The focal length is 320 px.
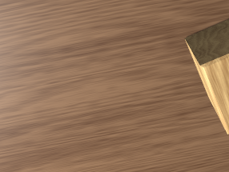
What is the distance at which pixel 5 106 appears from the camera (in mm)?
196

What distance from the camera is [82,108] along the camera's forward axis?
0.196 metres

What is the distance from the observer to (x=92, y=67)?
0.183m

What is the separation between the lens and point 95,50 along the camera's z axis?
0.178m

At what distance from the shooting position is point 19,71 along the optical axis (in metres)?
0.186

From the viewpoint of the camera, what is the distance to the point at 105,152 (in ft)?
0.689
